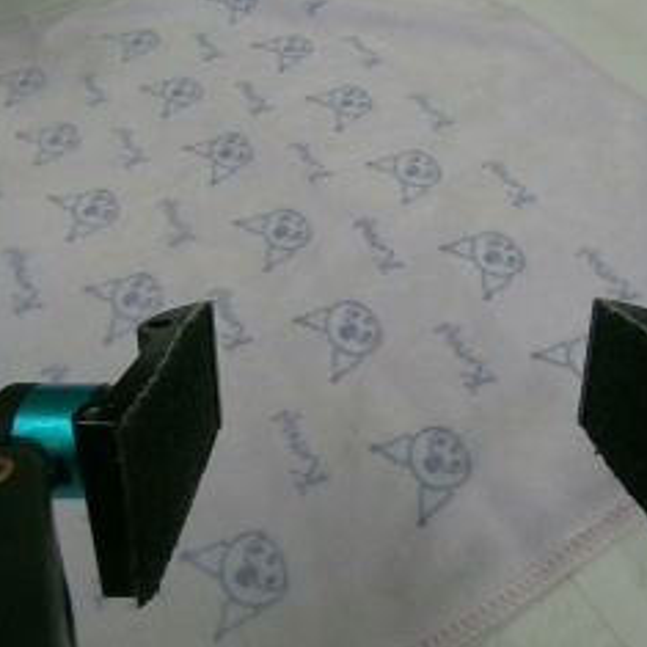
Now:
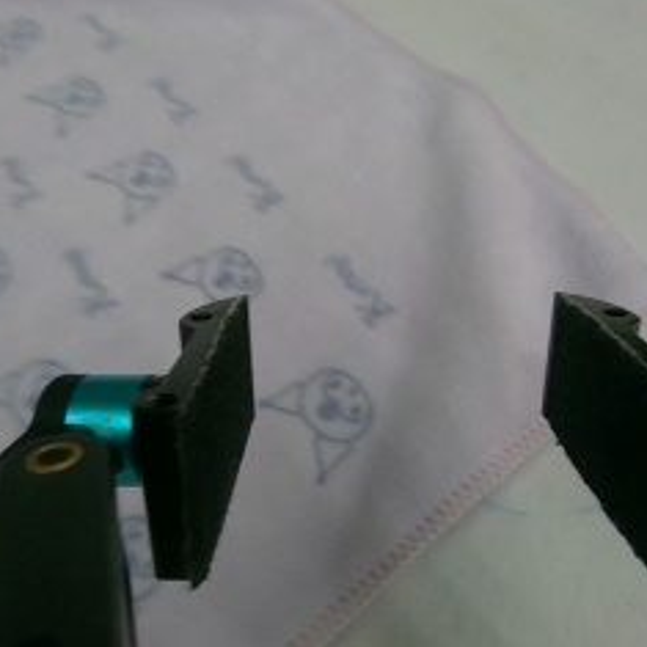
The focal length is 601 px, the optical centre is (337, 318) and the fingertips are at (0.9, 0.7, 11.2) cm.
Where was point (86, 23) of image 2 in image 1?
[350, 42]
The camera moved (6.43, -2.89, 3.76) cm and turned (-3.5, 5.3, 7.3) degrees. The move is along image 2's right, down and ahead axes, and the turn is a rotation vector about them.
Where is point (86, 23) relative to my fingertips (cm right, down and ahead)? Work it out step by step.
Same point in image 1: (350, 42)
Lens distortion: small
With the camera's turn undone = (350, 42) rotated by (3.5, -5.3, -7.3) degrees = (255, -1)
Shift in x = 255 - 86 = 169 px
Pixels from centre = 255 - 337 = -82 px
Depth = (focal length × move right - pixels from centre × move ahead) / shift = (601 × 6.43 - (-82) × 3.76) / 169 = (3864.43 - (-308.32)) / 169 = 4172.75 / 169 = 24.7 cm
Right of the camera ≈ -10.4 cm
Down from the camera ≈ -12.3 cm
Offset = (right, down, depth) - fingertips = (-10.4, -12.3, 24.7) - (0.9, 0.7, 11.2) = (-11.3, -13.0, 13.5) cm
Between the fingers? no
